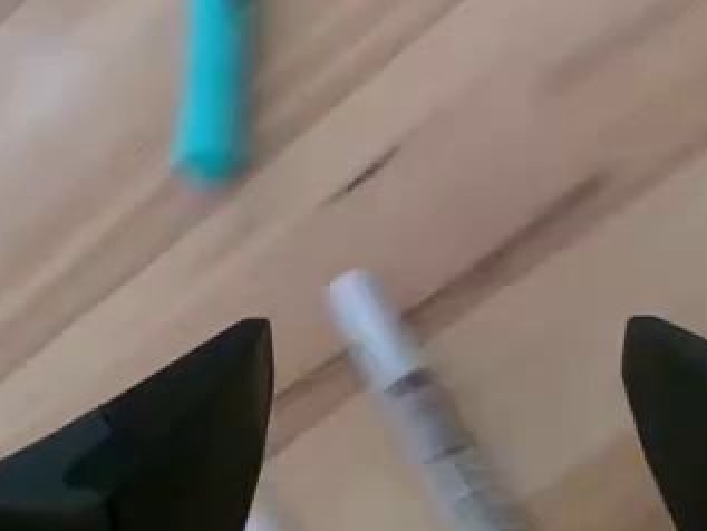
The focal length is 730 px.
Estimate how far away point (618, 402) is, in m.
0.168
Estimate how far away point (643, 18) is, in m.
0.177
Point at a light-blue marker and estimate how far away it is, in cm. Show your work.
Position in the image: (208, 155)
Endpoints: (190, 0), (252, 5)
Size in the image = sqrt((252 - 190)^2 + (5 - 0)^2) = 62 px
Real size ≈ 1.8 cm
Depth = focal length * real size / size in the image = 730 * 1.8 / 62 = 21.2 cm
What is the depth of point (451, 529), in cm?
17.7
